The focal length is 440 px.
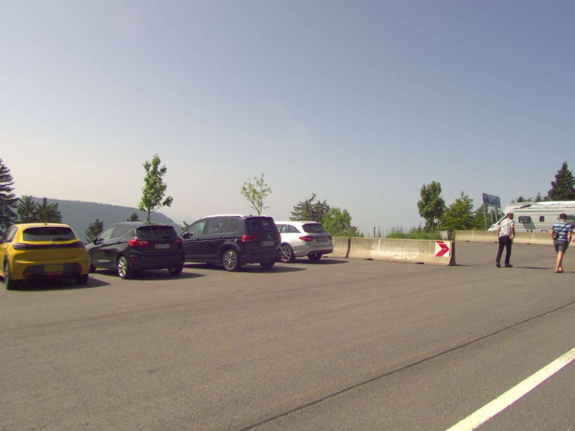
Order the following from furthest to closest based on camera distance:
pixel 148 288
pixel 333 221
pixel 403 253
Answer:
pixel 333 221
pixel 403 253
pixel 148 288

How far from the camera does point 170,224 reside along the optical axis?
1198 cm

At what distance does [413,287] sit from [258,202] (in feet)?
50.1

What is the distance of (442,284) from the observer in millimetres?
10390

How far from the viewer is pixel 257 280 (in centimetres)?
1090

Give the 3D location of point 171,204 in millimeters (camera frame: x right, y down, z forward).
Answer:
(-4970, -457, 18689)

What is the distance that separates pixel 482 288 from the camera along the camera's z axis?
392 inches

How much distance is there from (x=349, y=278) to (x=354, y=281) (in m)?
0.52

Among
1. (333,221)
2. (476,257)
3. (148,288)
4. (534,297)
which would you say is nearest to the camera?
(534,297)

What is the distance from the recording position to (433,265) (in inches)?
589

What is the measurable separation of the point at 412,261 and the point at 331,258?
2.86m

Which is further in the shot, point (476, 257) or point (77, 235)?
point (476, 257)

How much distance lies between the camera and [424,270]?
13.2 m

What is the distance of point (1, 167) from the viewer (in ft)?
246

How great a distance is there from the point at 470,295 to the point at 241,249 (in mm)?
6191

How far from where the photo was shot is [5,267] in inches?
384

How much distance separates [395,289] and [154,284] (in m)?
5.35

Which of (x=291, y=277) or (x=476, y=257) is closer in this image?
(x=291, y=277)

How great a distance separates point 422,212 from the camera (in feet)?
124

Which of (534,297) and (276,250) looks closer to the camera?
(534,297)

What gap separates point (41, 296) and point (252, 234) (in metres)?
5.79

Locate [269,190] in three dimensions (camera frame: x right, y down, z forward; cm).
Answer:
(-98, -128, 2366)

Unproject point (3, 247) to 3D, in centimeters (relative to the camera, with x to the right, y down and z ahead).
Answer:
(-667, 72, 1009)
